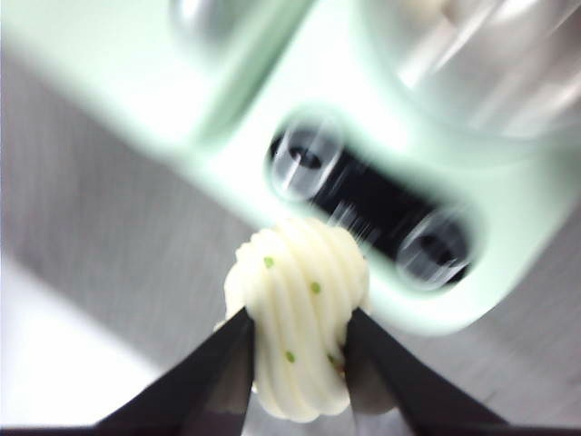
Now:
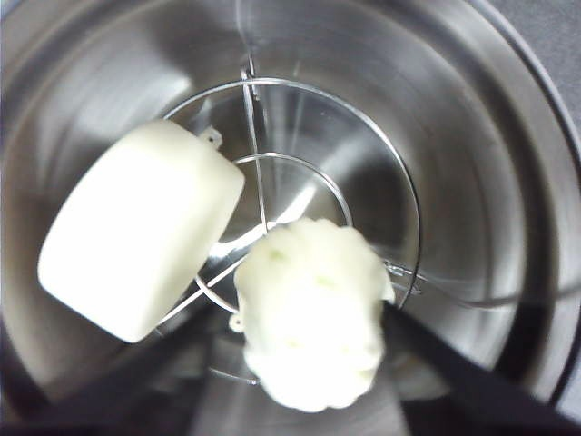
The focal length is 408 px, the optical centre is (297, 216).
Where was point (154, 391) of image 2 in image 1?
on the gripper
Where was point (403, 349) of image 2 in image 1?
on the gripper
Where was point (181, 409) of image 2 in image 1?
on the gripper
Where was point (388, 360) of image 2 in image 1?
on the gripper
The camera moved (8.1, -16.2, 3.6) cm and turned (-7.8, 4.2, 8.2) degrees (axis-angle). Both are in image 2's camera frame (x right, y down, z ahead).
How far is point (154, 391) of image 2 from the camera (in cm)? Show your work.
In image 1: it moves with the camera, so can't triangulate
Depth by eye: about 8.1 cm
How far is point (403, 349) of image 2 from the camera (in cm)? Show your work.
In image 1: it moves with the camera, so can't triangulate
Depth by eye: about 10.0 cm
